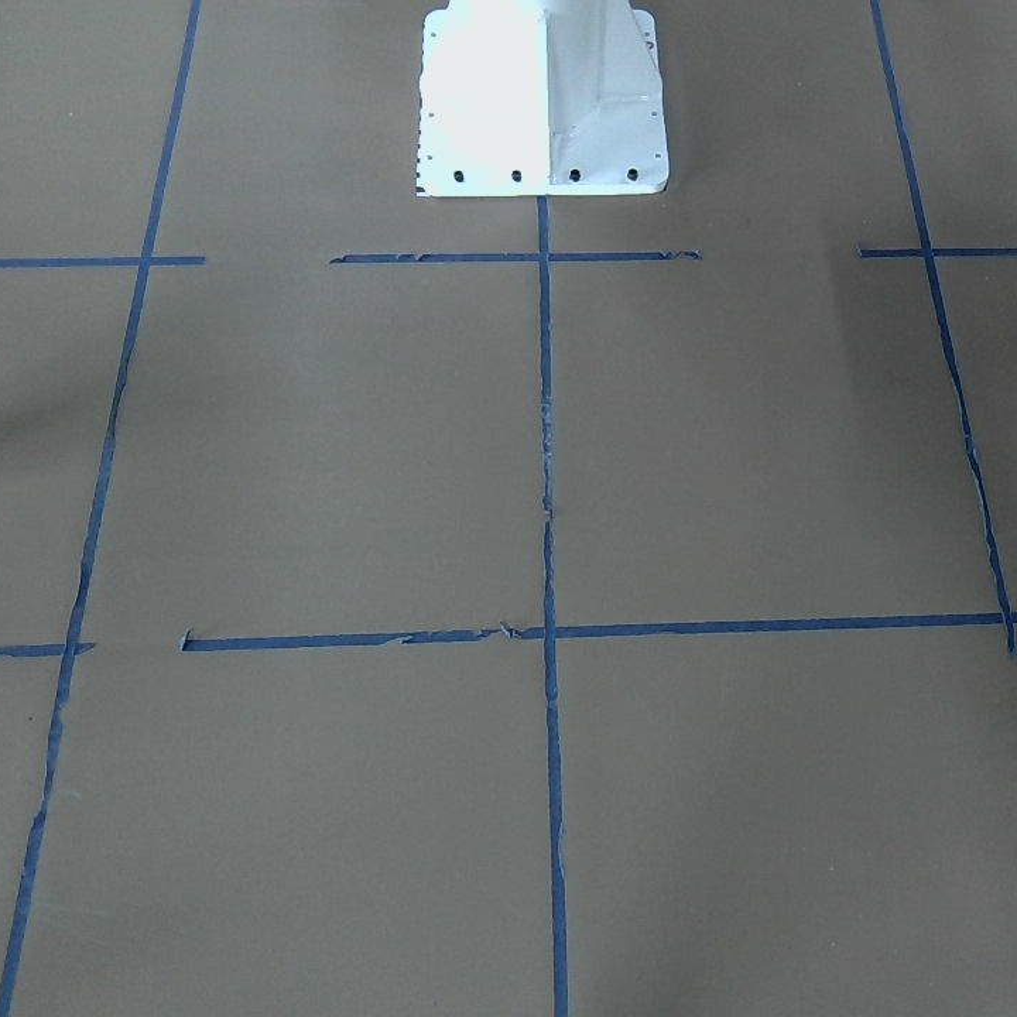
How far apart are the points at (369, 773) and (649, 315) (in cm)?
50.3
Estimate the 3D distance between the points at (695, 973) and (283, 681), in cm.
40.0
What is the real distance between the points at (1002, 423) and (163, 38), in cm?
99.2
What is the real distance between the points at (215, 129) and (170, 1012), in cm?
85.0
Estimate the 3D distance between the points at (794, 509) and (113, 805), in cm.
61.3
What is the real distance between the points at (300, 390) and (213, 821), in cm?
39.0
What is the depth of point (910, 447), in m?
0.927
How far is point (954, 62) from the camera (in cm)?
113.5
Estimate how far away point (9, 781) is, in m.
0.773
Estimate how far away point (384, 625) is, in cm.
83.3
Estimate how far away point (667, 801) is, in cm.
78.4
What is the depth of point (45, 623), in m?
0.817
